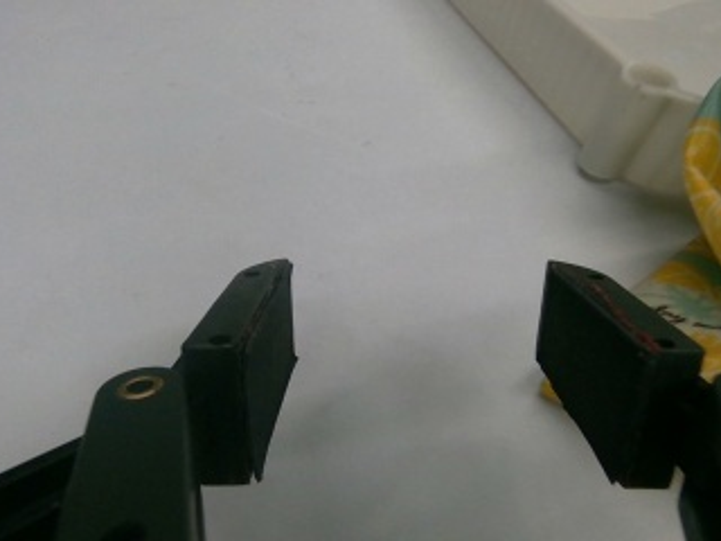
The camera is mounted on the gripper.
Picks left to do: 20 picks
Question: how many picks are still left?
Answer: There are 20 picks left.

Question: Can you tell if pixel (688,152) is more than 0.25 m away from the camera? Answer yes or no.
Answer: no

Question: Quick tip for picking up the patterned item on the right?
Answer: Pinch a raised fold gently.

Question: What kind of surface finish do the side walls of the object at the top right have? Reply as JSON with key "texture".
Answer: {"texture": "fine ribbing"}

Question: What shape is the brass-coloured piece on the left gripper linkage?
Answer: It's a small round ring with a hole in the middle.

